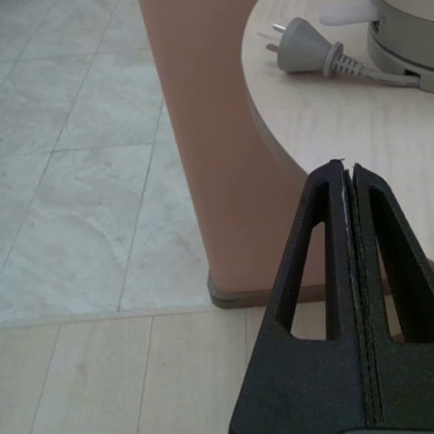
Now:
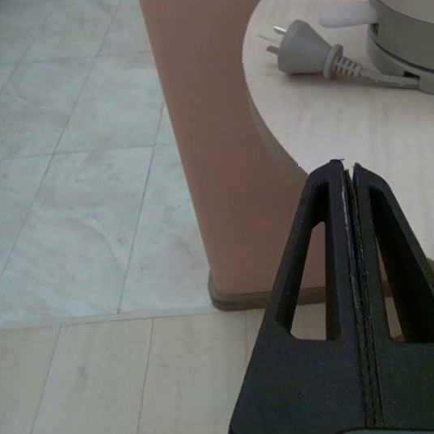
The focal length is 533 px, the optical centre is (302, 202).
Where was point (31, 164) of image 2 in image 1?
[31, 162]
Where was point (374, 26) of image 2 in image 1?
[375, 24]
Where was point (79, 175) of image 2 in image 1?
[78, 173]
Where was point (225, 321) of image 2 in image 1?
[225, 318]
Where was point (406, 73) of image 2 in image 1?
[407, 71]
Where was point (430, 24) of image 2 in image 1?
[431, 22]
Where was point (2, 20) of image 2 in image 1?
[1, 17]
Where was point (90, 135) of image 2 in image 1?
[89, 132]
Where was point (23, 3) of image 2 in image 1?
[21, 0]
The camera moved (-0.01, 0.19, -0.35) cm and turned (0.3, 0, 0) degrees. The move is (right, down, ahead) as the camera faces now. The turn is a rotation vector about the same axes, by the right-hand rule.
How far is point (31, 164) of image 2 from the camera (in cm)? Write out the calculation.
Same point in image 1: (31, 162)
Lens distortion: small
With the camera's turn undone = (31, 162) rotated by (-0.3, 0, 0) degrees = (31, 165)
Disparity in y = 165 - 164 = 1 px, too small to triangulate
Depth ≈ 149.1 cm
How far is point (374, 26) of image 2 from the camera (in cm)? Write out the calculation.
Same point in image 1: (375, 24)
Lens distortion: small
With the camera's turn undone = (375, 24) rotated by (-0.3, 0, 0) degrees = (375, 27)
Disparity in x = 375 - 374 = 1 px, too small to triangulate
Depth ≈ 36.3 cm
